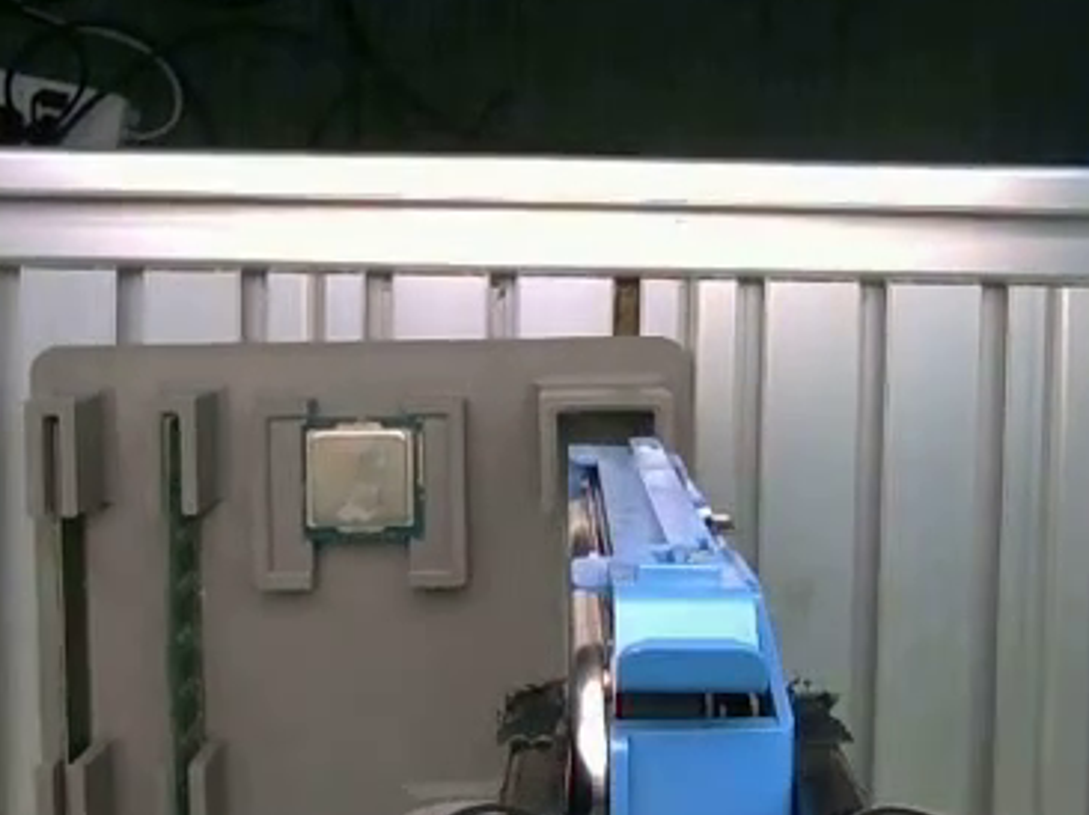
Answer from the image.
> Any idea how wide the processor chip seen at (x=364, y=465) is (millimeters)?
Approximately 34 millimeters.
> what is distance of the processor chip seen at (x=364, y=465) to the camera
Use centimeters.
About 35.7 centimeters from the camera.
